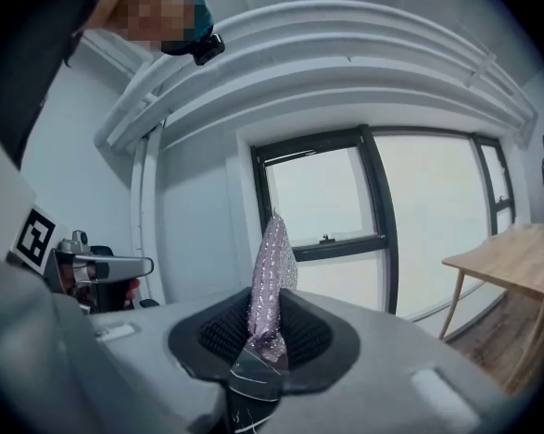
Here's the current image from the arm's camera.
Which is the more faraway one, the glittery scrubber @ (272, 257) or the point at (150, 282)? the point at (150, 282)
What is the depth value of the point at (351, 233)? 985 millimetres
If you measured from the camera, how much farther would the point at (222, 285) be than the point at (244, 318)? 718 millimetres
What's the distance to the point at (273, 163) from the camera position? 1058 millimetres
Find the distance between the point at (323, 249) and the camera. 957 millimetres
